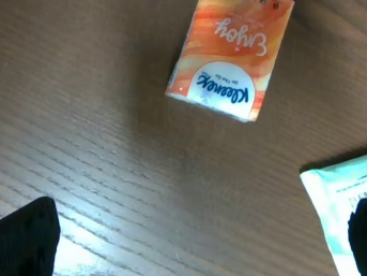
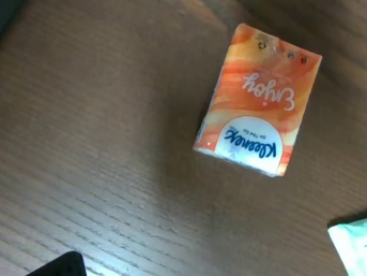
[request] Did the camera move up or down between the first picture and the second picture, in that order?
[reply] Up
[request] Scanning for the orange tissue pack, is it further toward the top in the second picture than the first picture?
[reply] No
